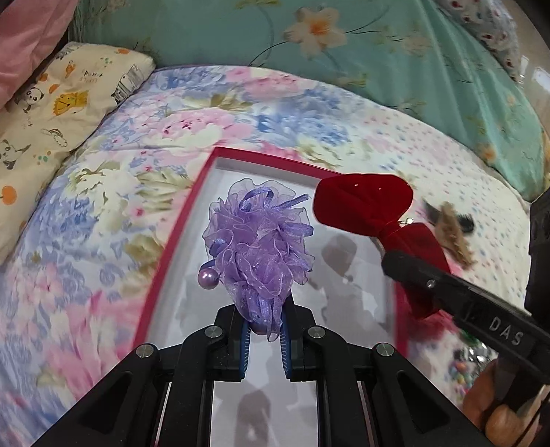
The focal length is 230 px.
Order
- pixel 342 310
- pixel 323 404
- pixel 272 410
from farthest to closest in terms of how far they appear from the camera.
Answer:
pixel 342 310 > pixel 272 410 > pixel 323 404

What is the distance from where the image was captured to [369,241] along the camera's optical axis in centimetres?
23.6

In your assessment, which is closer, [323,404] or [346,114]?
[323,404]

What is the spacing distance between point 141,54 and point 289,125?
1.077 ft

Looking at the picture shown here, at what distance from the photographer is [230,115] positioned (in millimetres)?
311

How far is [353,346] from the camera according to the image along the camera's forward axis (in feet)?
0.245

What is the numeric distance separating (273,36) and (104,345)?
0.477 m

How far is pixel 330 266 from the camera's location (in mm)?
210

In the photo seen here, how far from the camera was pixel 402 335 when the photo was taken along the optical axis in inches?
6.47

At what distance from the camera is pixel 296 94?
335 mm

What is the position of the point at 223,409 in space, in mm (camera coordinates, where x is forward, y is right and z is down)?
(124, -37, 139)

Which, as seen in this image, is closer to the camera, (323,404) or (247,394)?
(323,404)

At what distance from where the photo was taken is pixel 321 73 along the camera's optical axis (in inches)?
13.57

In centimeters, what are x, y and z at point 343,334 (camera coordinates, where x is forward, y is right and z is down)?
(17.2, 6.0, 9.4)

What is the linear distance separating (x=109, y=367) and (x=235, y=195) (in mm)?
171

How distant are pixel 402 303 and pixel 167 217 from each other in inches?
9.60

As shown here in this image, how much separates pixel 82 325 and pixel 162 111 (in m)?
0.321

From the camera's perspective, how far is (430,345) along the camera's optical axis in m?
0.181

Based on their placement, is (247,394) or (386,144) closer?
(247,394)

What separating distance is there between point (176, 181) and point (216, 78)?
226 mm

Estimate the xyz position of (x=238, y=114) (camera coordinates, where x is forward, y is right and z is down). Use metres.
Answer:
(0.313, -0.054, -0.165)

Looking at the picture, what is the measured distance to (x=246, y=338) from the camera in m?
0.079

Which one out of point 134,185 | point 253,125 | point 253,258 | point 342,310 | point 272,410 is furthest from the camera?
point 253,125
